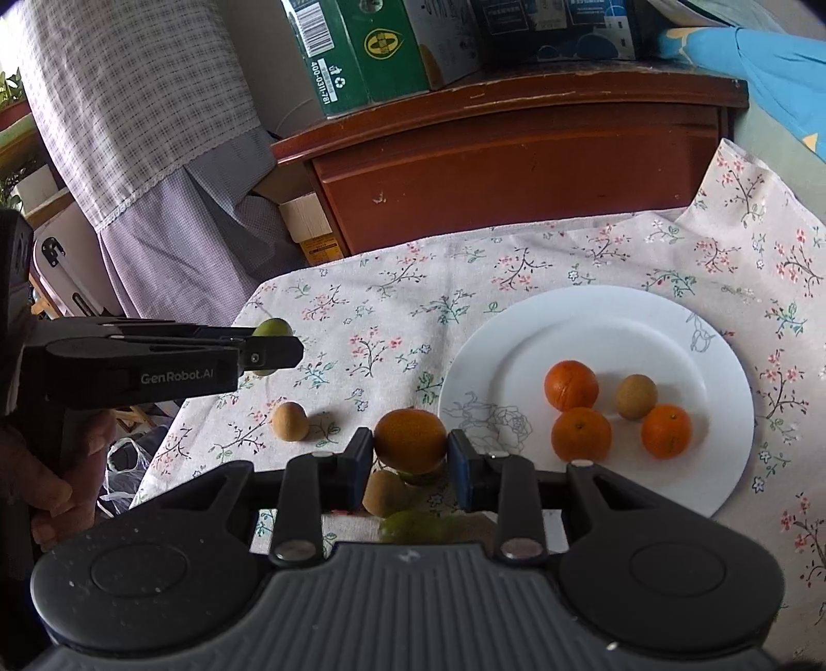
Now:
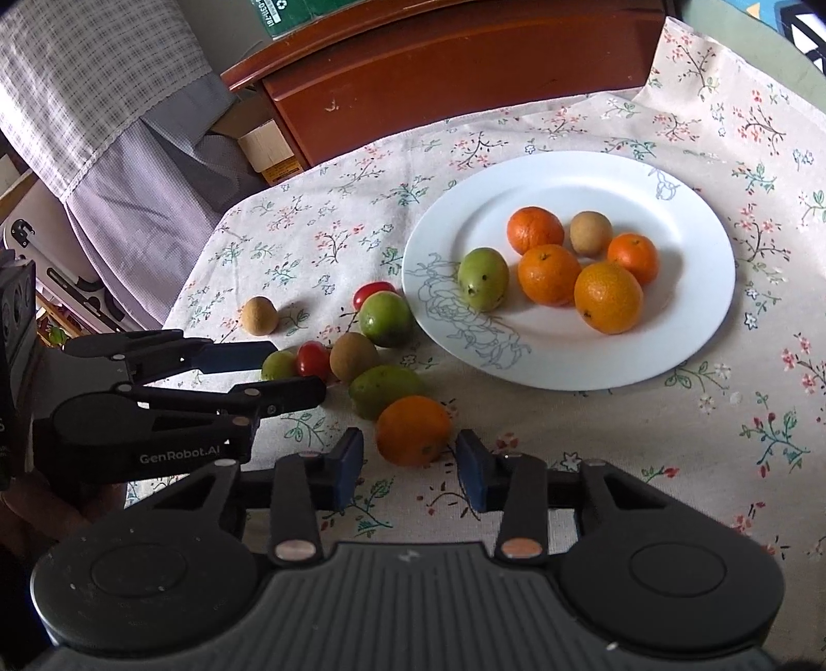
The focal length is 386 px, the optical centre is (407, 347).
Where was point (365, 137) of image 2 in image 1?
[409, 232]
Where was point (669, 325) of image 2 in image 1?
[683, 495]
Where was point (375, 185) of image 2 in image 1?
[415, 291]
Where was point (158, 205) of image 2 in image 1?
[192, 258]
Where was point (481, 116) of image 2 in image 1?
[527, 227]
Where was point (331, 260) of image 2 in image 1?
[366, 372]
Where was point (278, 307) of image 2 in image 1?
[308, 413]
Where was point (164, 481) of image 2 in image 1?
hidden
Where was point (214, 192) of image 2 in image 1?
[249, 255]
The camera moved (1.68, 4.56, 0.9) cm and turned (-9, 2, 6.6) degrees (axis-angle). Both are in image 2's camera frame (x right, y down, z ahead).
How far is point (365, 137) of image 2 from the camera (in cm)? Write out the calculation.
In image 1: (409, 232)
Lens distortion: too large to triangulate
Depth by eye ≈ 38.1 cm
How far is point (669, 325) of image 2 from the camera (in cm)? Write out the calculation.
In image 1: (683, 495)
Lens distortion: too large to triangulate
Depth by eye ≈ 15.6 cm
